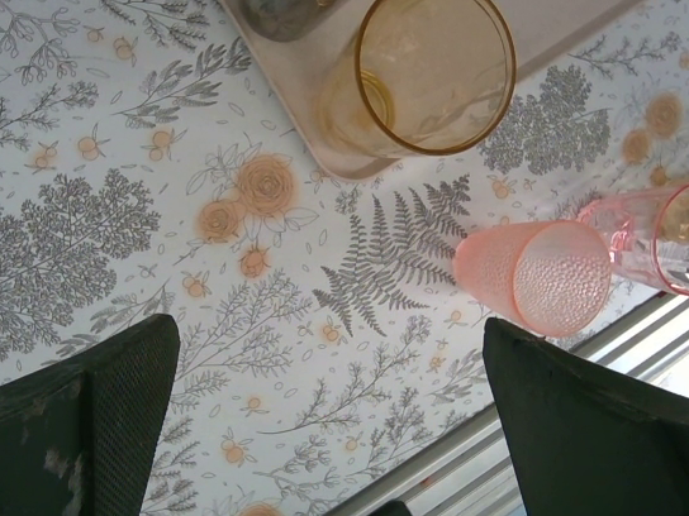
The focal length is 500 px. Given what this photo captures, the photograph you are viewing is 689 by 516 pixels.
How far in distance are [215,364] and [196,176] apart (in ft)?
0.453

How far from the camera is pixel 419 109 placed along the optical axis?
34.7 centimetres

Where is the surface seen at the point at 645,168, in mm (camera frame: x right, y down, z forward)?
(272, -81, 457)

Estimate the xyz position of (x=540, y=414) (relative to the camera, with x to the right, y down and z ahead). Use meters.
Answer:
(0.043, 0.034, 0.109)

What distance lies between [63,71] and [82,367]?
291 millimetres

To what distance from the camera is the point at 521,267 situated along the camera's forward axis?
314 mm

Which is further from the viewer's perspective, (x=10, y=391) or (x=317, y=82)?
(x=317, y=82)

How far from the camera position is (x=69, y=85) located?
0.316 meters

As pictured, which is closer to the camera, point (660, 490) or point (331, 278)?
point (660, 490)

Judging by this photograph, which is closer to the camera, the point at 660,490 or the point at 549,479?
the point at 660,490

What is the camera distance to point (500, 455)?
0.446m

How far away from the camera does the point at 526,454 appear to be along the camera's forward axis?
117 millimetres

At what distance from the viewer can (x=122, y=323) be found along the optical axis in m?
0.340

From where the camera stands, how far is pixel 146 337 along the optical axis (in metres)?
0.123

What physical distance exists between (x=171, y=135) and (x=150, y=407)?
0.256 m

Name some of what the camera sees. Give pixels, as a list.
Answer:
- taller orange glass [431,67]

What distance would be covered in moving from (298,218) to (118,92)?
0.148 m

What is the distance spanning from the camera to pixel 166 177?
339 millimetres
